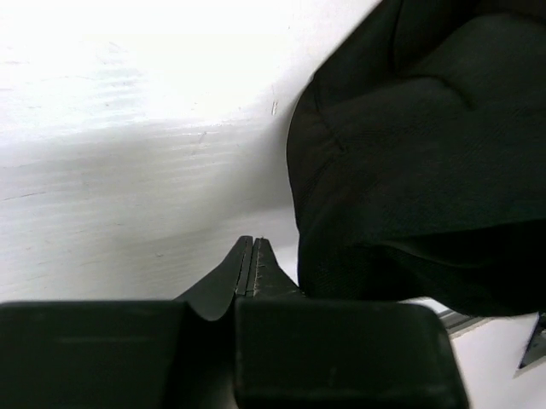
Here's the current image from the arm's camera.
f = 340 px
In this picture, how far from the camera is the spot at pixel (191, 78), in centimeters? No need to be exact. 15
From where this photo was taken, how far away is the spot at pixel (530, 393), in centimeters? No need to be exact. 47
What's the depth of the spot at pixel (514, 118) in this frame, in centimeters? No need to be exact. 10
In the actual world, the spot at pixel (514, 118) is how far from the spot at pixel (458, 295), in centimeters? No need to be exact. 6
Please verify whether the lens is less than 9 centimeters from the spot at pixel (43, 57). no
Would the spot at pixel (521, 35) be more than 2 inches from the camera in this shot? yes
